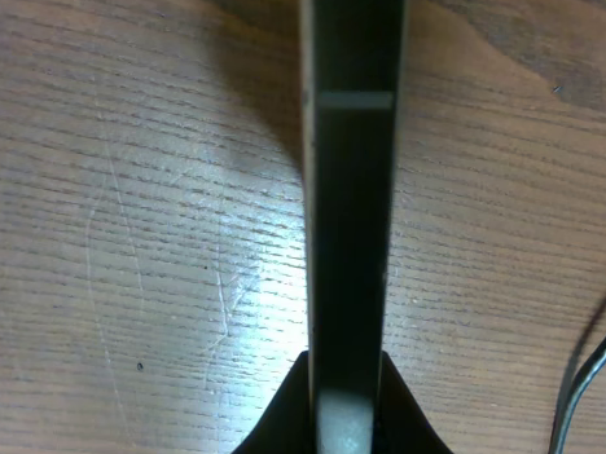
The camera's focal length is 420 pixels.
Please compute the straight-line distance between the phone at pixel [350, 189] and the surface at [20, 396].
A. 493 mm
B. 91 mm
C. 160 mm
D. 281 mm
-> C
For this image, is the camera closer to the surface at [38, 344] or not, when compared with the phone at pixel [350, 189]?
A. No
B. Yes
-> A
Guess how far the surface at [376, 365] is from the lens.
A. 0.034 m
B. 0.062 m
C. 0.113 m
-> B
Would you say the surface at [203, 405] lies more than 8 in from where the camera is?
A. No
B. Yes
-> A
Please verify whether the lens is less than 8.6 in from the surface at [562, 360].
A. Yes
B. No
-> A
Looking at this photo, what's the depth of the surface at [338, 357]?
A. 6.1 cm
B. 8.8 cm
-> A
